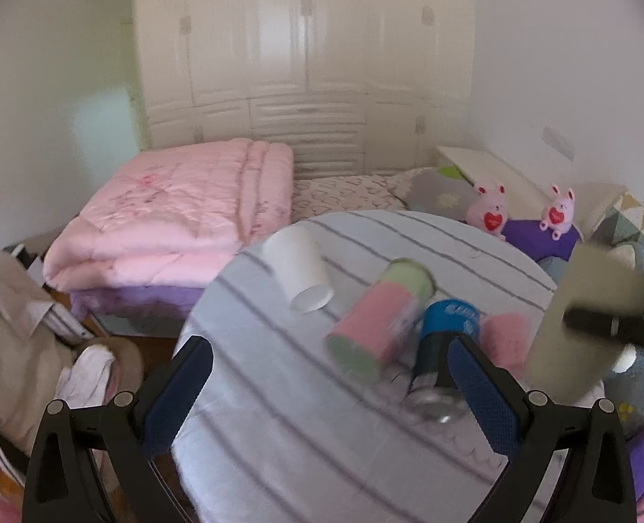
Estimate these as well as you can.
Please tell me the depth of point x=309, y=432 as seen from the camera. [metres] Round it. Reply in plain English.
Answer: Looking through the camera, point x=309, y=432 is about 0.23 meters away.
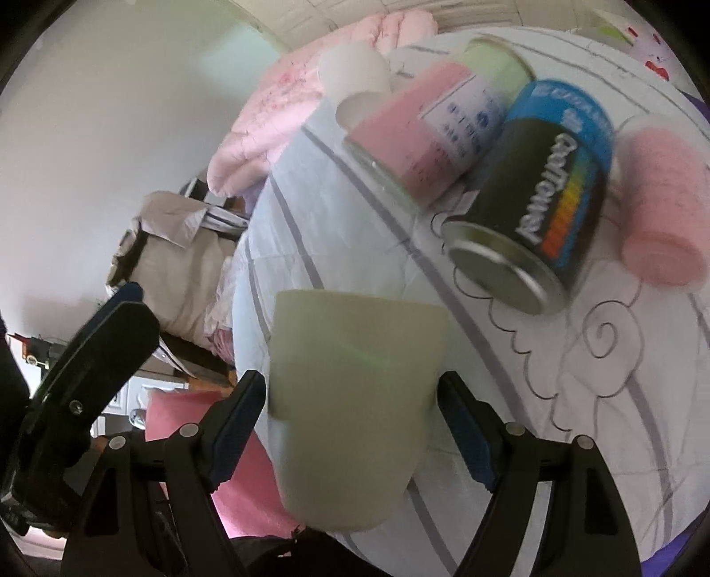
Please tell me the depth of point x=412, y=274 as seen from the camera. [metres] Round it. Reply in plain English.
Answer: Looking through the camera, point x=412, y=274 is about 0.16 meters away.
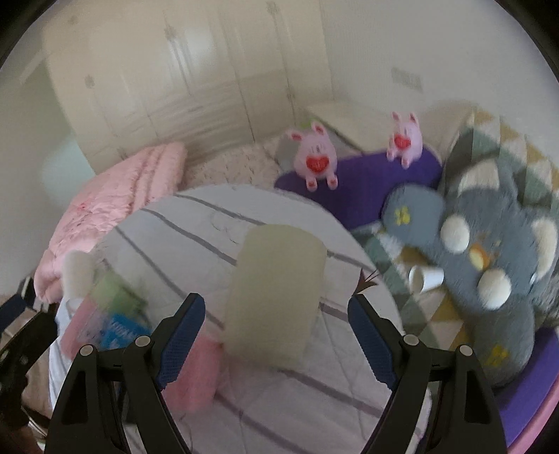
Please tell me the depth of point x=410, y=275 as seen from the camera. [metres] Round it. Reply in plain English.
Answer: Looking through the camera, point x=410, y=275 is about 0.51 meters away.
